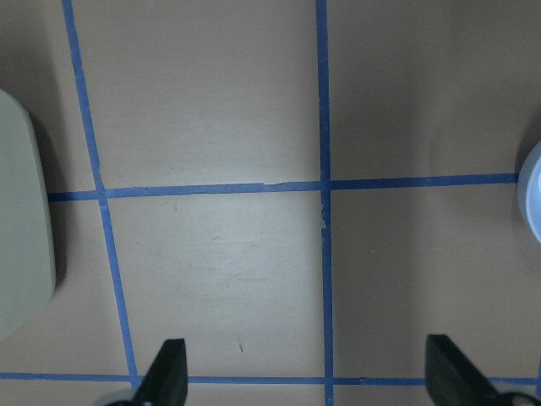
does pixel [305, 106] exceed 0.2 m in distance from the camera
yes
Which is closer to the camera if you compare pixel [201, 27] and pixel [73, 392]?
pixel [201, 27]
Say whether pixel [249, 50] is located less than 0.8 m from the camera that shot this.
yes
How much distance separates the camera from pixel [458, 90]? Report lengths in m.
0.365 m
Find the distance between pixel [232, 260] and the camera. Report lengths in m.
0.430 m
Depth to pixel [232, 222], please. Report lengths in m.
0.418 m
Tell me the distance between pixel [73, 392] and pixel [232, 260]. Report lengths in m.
0.284 m
